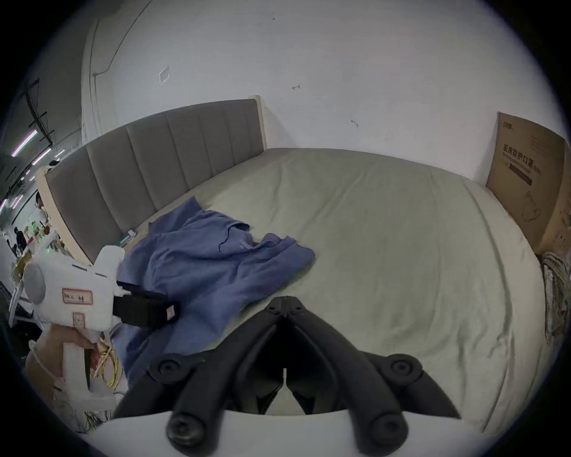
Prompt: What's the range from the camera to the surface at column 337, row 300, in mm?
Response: roughly 213 mm

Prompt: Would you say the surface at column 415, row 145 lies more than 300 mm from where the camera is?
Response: yes

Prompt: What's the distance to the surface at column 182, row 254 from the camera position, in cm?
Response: roughly 31.3 cm

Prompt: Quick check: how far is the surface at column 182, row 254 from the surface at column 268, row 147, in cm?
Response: roughly 99.0 cm

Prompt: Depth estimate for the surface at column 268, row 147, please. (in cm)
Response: roughly 108.1 cm

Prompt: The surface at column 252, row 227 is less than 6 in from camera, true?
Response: no

